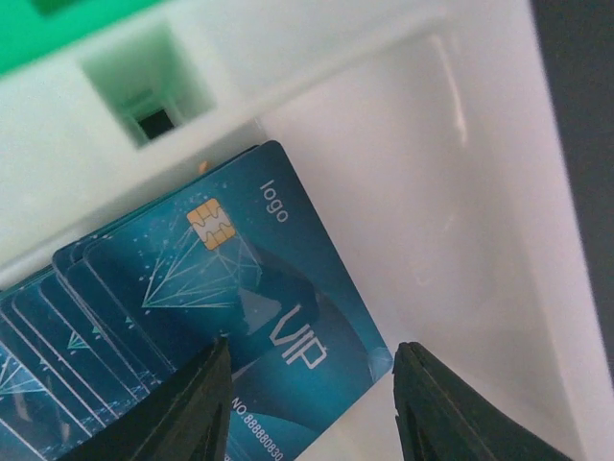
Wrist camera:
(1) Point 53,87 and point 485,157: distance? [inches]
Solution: I'd say 5.4 in.
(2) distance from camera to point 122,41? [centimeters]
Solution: The camera is 9.1 cm from point 122,41.
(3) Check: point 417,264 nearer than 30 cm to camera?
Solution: Yes
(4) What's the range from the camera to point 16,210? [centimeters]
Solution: 9.0 cm or so.
